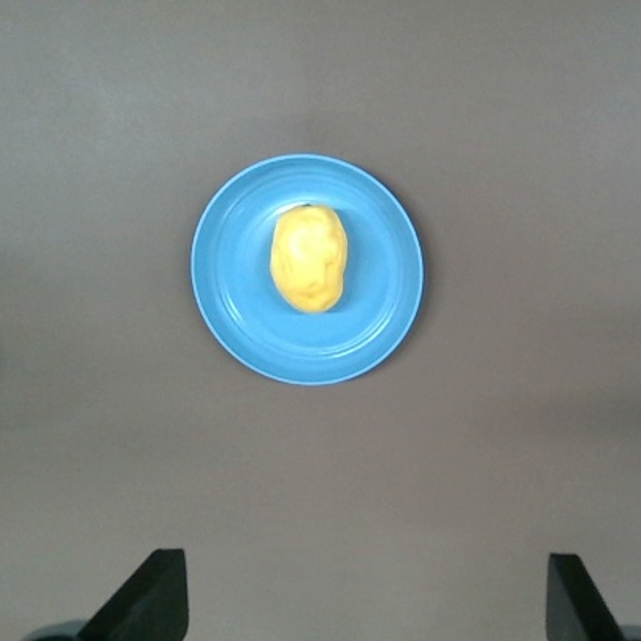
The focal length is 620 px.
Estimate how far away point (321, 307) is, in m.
0.522
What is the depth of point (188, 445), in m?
0.588
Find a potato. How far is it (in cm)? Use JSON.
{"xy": [311, 259], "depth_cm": 49.6}
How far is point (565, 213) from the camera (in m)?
0.535
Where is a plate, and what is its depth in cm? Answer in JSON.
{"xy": [378, 292], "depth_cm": 54.7}
